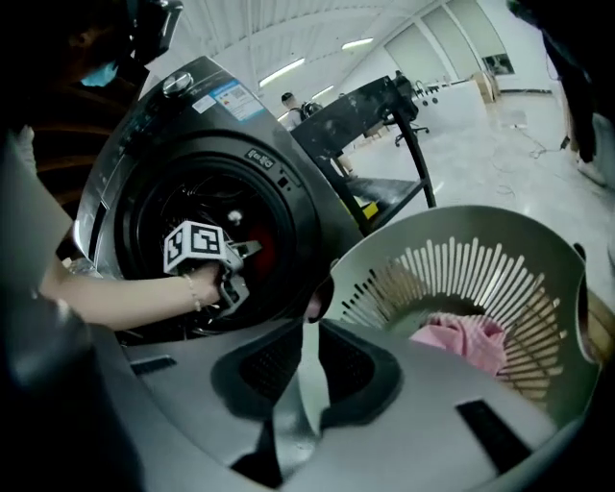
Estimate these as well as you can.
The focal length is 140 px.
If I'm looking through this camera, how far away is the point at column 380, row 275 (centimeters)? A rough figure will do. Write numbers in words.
Twenty-seven centimetres

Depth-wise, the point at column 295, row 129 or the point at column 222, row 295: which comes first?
The point at column 222, row 295

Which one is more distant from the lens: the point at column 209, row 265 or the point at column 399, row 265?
The point at column 399, row 265

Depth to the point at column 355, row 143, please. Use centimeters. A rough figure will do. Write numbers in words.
Three hundred thirty-nine centimetres

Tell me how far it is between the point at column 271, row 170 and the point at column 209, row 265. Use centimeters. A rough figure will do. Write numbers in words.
Twenty-two centimetres

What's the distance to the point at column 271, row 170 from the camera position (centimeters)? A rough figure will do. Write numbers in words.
Twenty-seven centimetres

